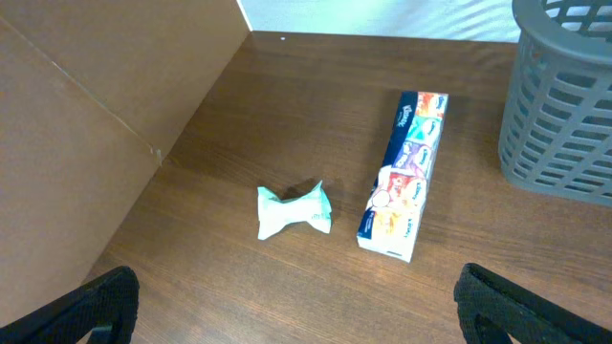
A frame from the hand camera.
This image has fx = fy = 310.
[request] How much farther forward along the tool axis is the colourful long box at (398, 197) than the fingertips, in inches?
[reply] around 11.6 in
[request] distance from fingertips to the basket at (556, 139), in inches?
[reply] around 13.3 in
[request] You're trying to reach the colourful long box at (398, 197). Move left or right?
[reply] right
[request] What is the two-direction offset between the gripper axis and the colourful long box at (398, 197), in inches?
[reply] right: 4.9 in, down: 5.7 in
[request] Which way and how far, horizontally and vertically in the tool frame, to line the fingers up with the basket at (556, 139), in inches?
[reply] right: 9.9 in, down: 1.4 in
